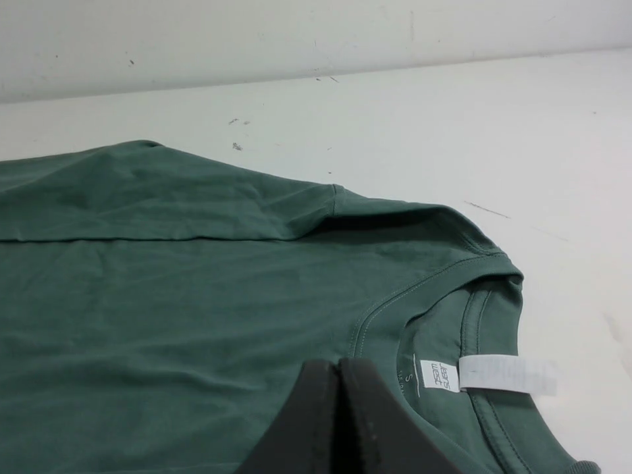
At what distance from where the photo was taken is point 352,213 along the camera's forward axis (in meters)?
0.428

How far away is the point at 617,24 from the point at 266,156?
48.4 cm

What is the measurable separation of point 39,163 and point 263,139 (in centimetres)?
20.0

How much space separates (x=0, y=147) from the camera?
60.9cm

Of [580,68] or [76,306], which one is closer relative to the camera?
[76,306]

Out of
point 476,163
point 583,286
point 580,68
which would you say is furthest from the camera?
point 580,68

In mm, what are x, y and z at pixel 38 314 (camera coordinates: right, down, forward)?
(-171, 48, 369)

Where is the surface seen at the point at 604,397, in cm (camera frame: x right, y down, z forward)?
(14.2, 7.9, 29.3)

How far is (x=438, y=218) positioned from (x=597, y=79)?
0.362 metres

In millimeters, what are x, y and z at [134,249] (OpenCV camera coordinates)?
(-129, 9, 425)

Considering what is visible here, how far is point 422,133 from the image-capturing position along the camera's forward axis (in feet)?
1.868

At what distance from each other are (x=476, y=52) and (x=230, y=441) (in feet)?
1.993

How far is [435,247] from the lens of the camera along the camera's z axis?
418 millimetres

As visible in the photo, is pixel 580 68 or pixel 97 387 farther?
pixel 580 68

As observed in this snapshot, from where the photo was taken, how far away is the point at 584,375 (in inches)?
12.03

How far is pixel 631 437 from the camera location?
0.896ft

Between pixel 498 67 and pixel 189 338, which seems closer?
pixel 189 338

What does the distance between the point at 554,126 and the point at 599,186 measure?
0.120 meters

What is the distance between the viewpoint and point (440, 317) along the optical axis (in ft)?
1.151

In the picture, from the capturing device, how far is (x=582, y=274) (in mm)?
375

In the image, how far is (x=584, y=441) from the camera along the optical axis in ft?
0.895

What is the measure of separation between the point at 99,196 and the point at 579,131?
0.424m

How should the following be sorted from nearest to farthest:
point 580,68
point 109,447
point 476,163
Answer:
point 109,447 → point 476,163 → point 580,68
